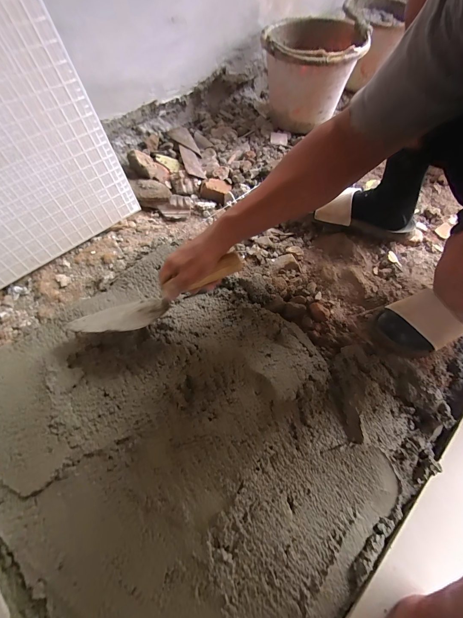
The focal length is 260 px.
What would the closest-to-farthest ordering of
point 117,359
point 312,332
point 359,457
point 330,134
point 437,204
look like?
point 330,134 < point 359,457 < point 117,359 < point 312,332 < point 437,204

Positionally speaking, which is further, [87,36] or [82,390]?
[87,36]

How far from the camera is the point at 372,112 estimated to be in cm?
25.7

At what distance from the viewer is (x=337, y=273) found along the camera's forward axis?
0.574 m

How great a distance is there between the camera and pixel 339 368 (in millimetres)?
451

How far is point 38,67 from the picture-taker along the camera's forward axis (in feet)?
1.299

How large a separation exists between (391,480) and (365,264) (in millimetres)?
405

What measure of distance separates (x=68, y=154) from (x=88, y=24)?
252 mm

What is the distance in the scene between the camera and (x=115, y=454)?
1.295 feet

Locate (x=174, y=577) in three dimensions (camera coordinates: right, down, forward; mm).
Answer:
(-72, 335, 339)

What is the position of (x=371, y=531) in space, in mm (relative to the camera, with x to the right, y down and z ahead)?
(193, 307, 376)

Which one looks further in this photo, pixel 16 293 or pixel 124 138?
pixel 124 138

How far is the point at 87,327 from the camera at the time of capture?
42.2cm

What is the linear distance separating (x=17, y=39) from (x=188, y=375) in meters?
0.572

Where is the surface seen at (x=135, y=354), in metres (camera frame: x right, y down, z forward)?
(-0.167, 0.078, 0.457)

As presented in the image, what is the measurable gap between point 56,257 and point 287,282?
50.7 cm

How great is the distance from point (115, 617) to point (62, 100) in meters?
0.753

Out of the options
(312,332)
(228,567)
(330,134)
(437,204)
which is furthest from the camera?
(437,204)

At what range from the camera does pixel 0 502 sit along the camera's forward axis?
367 mm

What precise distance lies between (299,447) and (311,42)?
1.034 meters

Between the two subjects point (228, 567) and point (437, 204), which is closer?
point (228, 567)

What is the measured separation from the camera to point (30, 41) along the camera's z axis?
0.377 meters

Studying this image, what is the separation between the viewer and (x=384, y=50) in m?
0.787
